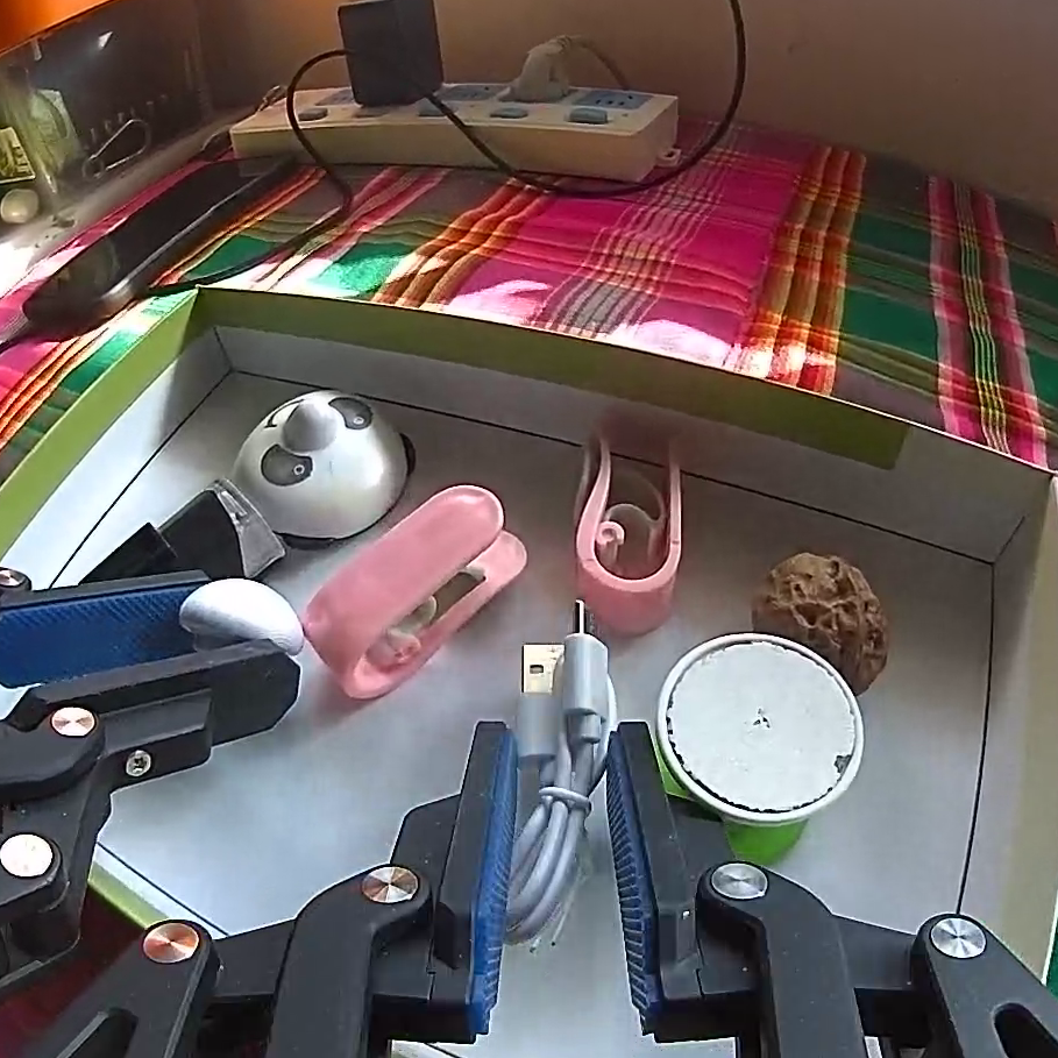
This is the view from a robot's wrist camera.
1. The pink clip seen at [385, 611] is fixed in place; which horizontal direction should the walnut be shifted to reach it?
left
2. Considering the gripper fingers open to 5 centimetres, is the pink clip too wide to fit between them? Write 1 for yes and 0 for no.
0
